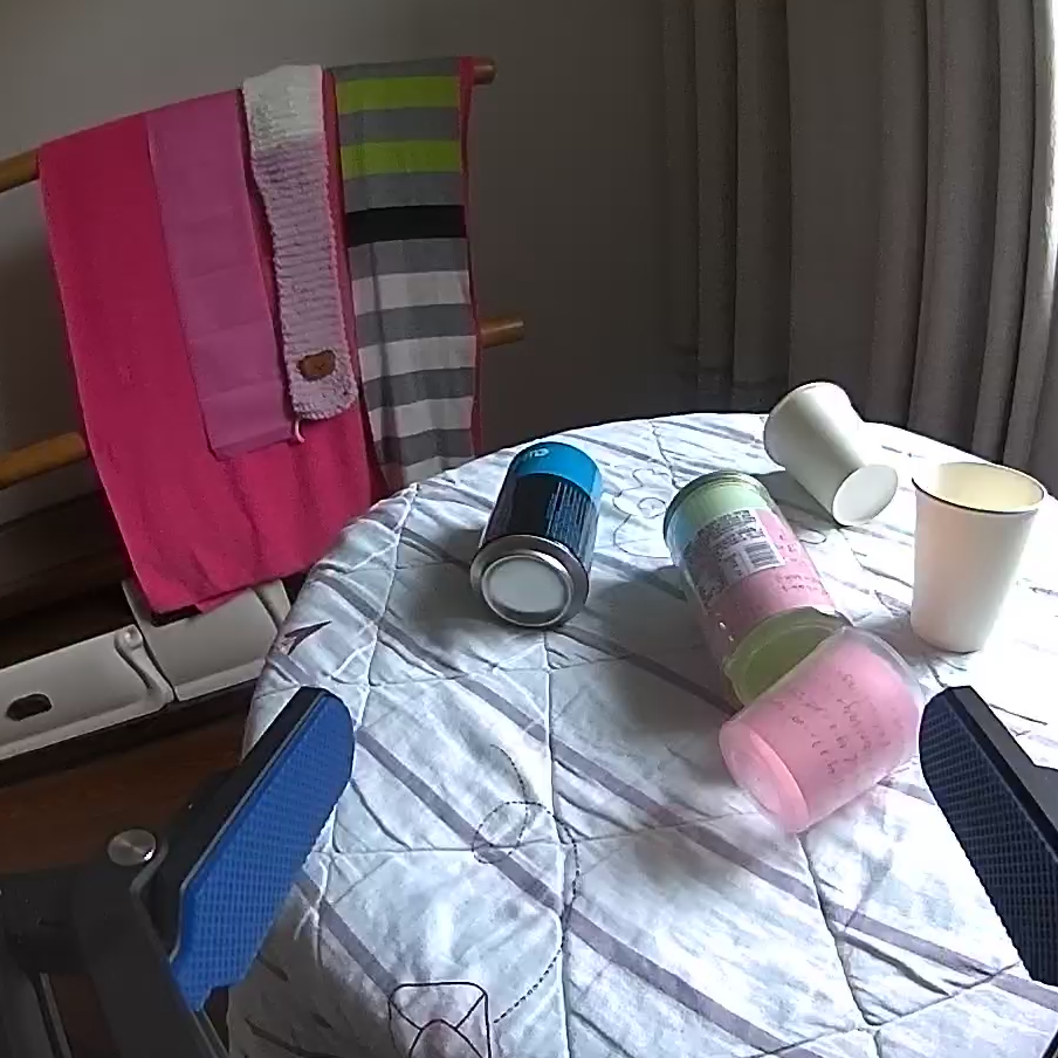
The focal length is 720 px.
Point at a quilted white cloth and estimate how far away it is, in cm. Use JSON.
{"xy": [545, 931], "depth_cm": 23.1}
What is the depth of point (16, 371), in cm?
102.3
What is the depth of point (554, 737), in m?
0.32
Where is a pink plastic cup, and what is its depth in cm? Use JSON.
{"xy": [838, 720], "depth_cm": 25.5}
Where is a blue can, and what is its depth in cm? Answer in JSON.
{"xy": [533, 556], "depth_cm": 37.2}
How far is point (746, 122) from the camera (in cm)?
114.8
